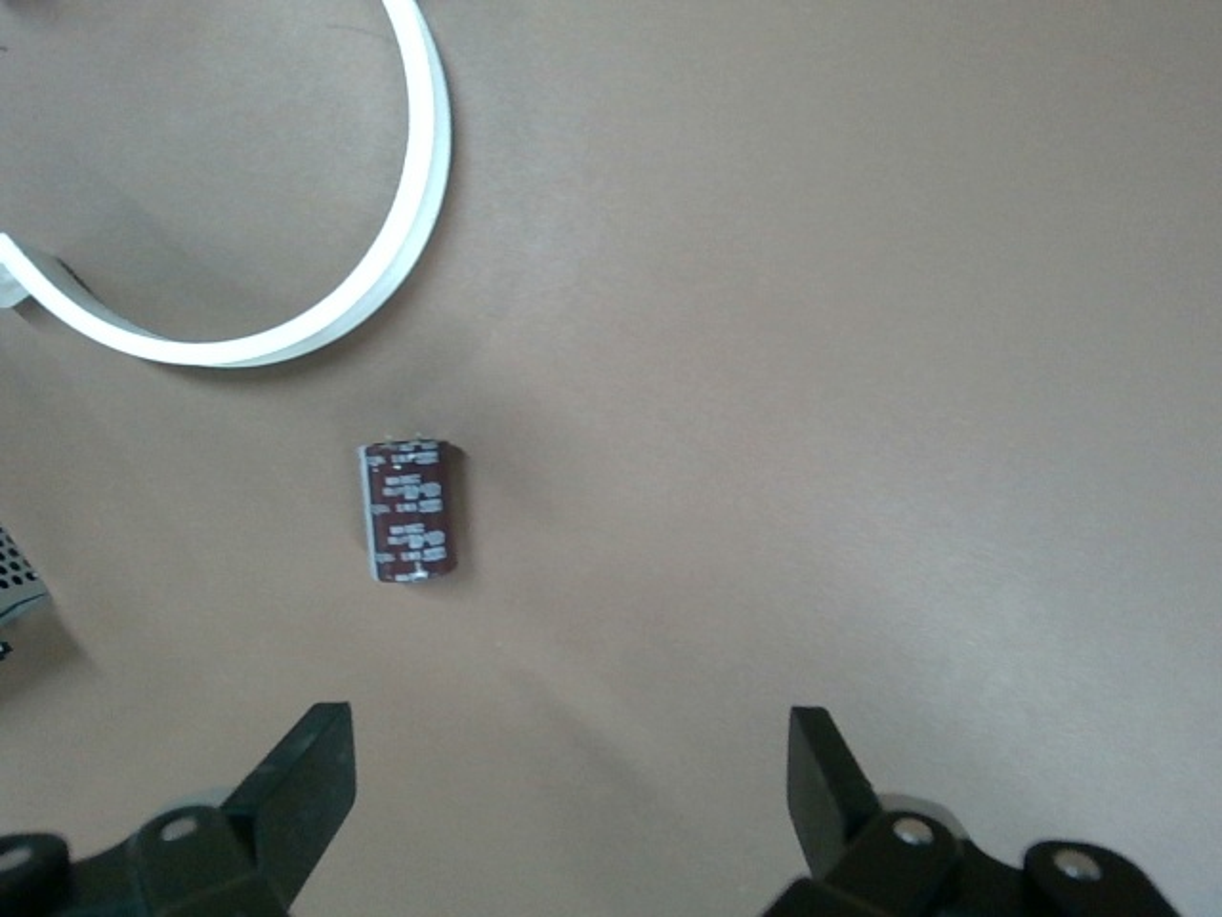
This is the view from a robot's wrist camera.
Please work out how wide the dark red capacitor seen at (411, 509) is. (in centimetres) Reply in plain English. The breadth of the dark red capacitor seen at (411, 509) is about 2.7 cm.
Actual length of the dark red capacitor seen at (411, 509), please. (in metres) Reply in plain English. The estimated length of the dark red capacitor seen at (411, 509) is 0.046 m.
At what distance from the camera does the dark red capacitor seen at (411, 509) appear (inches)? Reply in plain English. The dark red capacitor seen at (411, 509) is at a depth of 9.6 in.
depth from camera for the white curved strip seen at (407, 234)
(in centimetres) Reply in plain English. Looking through the camera, the white curved strip seen at (407, 234) is about 24.4 cm away.
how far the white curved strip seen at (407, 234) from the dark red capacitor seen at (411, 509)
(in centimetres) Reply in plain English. As the crow flies, the white curved strip seen at (407, 234) to the dark red capacitor seen at (411, 509) is 9.1 cm.
